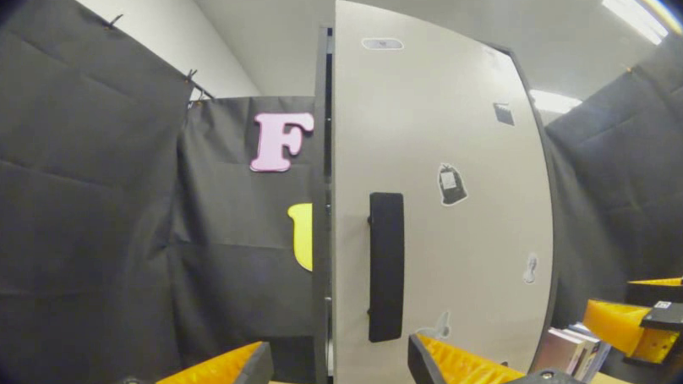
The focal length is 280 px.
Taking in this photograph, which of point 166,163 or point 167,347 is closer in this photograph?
point 167,347

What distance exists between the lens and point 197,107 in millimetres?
1400

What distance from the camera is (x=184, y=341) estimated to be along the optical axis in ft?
2.986

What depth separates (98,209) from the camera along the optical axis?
0.741 metres

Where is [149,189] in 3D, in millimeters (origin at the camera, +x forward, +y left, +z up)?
(1055, 916, 20)

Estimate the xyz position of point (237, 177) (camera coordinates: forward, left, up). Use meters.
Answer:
(1.240, 0.501, 0.084)

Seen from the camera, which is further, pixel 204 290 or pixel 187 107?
pixel 187 107

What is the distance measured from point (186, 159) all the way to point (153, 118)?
32.4cm

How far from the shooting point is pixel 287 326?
0.954 meters

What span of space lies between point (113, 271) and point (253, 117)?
1102 millimetres

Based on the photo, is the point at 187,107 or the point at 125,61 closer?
the point at 125,61

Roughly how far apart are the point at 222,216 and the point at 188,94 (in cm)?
100.2

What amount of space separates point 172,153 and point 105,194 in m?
0.507

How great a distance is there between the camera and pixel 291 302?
3.248 feet

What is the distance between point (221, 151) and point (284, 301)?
2.912 feet

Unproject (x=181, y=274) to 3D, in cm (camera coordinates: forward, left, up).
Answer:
(100.2, 71.4, -41.5)

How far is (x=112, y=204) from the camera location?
2.696 ft

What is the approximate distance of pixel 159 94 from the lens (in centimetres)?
115.0

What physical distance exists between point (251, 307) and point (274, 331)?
0.151 metres

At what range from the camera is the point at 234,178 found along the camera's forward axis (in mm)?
1233

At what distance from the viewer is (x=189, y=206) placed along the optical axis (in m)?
1.137
